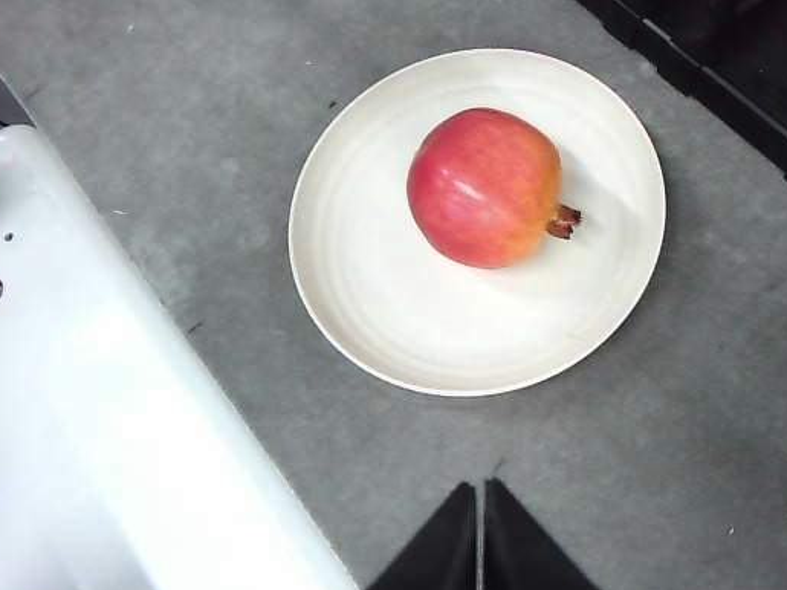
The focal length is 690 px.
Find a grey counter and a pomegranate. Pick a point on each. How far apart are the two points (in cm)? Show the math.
Grey counter: pixel (740, 480), depth ≈ 33.3 cm
Pomegranate: pixel (488, 185), depth ≈ 31.2 cm
Gap in the image plane ≈ 18.3 cm
Depth gap = 33.3 - 31.2 = 2.1 cm
Straight-line distance = √(gap in the image plane² + depth gap²) = √(18.3² + 2.1²) = 18.4 cm
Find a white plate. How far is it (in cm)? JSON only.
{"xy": [421, 318], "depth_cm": 37.6}
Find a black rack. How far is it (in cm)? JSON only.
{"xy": [770, 81], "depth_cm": 38.6}
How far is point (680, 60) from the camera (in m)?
0.385
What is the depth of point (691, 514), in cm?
33.1
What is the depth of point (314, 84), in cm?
43.7
